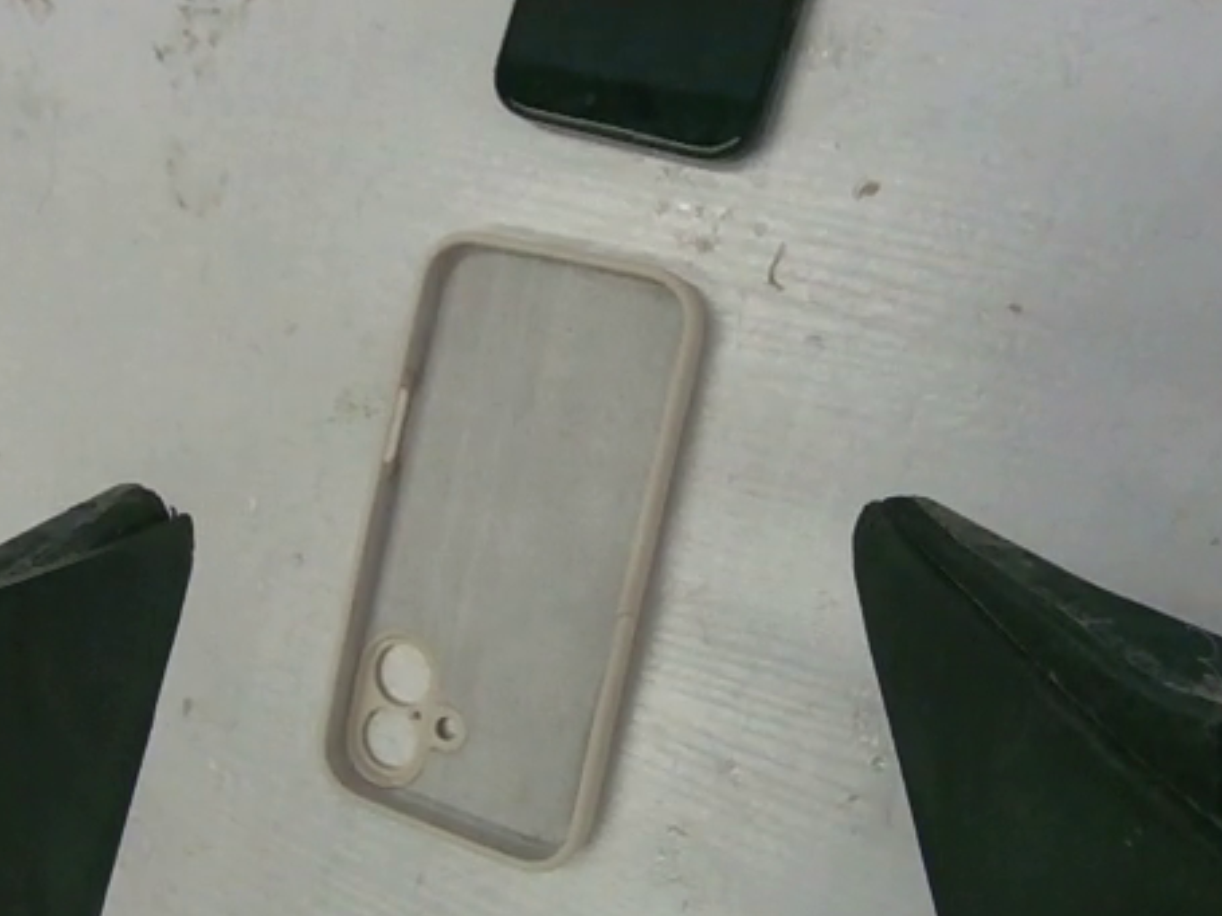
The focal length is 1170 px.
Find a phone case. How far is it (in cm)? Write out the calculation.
Pixel: (559, 331)
Edges: (444, 831), (575, 251)
Apparent size = √((575 − 444)² + (831 − 251)²) = 595 px
True size ≈ 15.5 cm
Distance from the camera = focal length × true size / apparent size = 1170 × 15.5 / 595 = 30.5 cm
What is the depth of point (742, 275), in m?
0.284
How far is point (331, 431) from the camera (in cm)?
32.4
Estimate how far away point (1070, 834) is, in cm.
9.3
